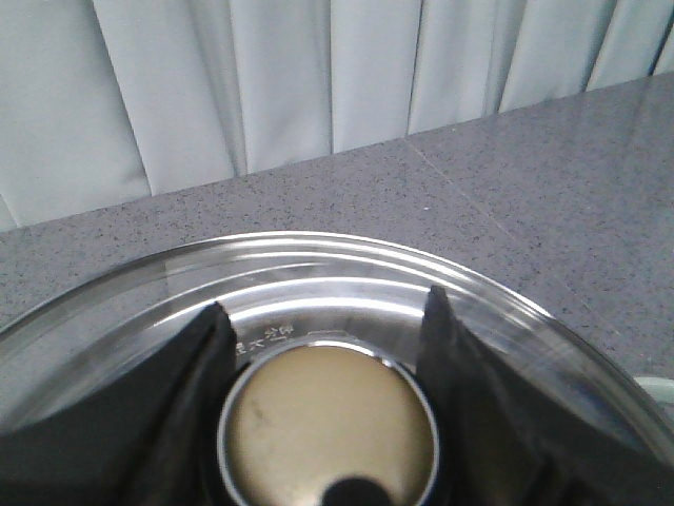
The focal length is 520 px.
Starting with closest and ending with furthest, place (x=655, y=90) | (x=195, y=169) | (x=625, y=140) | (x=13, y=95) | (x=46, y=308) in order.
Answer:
1. (x=46, y=308)
2. (x=13, y=95)
3. (x=195, y=169)
4. (x=625, y=140)
5. (x=655, y=90)

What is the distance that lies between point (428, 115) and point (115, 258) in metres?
0.359

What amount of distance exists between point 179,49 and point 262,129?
11.1 centimetres

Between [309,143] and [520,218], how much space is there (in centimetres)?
22.5

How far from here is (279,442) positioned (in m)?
0.090

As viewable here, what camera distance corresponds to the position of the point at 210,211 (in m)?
0.478

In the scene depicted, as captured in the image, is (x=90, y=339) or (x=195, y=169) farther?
(x=195, y=169)

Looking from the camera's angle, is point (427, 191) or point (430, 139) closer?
point (427, 191)

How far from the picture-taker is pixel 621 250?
430 mm

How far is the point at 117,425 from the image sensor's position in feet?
0.234

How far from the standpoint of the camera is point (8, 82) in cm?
38.5

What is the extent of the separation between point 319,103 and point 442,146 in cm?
14.5

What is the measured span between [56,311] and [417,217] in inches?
13.54

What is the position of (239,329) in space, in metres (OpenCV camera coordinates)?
(-0.037, 0.038, 0.195)

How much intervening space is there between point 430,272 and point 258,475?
130 millimetres

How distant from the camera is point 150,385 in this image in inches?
3.23

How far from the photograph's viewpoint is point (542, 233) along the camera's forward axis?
0.448 metres

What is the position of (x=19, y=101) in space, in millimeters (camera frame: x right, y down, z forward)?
(-242, -97, 396)

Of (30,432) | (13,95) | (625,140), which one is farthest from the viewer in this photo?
(625,140)

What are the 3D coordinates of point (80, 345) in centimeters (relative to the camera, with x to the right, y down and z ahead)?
(-8.5, 3.8, 17.2)

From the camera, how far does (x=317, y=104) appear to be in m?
0.523

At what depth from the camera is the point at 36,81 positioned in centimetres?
39.2

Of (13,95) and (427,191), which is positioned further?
(427,191)
